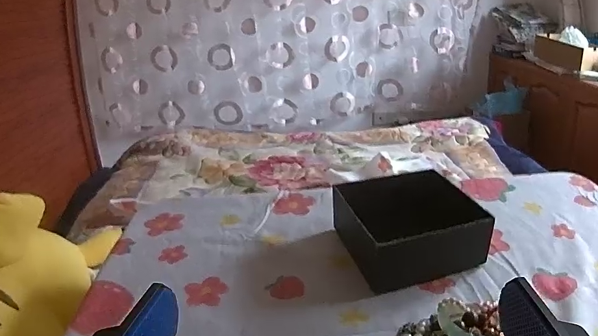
Before the grasp: does the black box near 424,215 fit within a 8.7 cm grip aperture? Answer: no
Depth check: which is nearer the camera, the black box near 424,215 or the strawberry-print cloth near 276,303? Answer: the strawberry-print cloth
How far back from the lens is the yellow plush toy near 41,262? Answer: 52.9 cm
